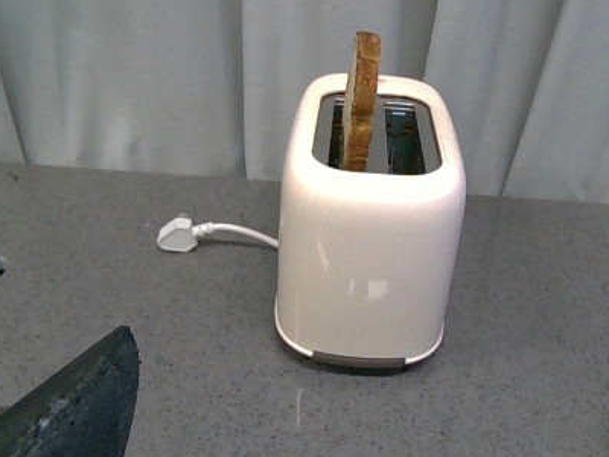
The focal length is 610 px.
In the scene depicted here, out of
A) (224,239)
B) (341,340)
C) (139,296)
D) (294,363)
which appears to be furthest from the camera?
(224,239)

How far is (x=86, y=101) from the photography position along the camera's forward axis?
0.71 metres

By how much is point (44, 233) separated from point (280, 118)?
274 mm

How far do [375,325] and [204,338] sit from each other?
0.15 meters

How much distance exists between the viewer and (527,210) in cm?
68.6

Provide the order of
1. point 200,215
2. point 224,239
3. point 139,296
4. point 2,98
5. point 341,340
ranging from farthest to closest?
point 2,98
point 200,215
point 224,239
point 139,296
point 341,340

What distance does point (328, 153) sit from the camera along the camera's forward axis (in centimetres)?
42.6

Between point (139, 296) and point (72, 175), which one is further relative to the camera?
point (72, 175)

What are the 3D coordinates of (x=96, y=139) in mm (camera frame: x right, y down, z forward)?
(-245, -105, 730)

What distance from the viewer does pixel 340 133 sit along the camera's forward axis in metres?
0.47

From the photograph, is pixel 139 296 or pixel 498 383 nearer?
pixel 498 383

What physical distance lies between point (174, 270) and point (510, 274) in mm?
322

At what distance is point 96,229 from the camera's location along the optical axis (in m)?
0.63

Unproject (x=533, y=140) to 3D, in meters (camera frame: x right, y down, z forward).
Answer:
(0.251, -0.096, 0.655)

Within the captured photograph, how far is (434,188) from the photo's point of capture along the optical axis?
389 millimetres

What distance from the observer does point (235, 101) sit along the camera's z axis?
68.6 centimetres

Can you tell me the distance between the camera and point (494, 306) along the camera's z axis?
1.774ft

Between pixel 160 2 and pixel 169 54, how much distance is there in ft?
0.18

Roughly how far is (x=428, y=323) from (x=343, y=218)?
0.382 ft

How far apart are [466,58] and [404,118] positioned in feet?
0.49

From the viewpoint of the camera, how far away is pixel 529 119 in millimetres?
641

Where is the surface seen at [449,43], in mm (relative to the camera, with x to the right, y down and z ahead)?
(144, -183, 597)

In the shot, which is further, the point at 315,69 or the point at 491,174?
the point at 491,174
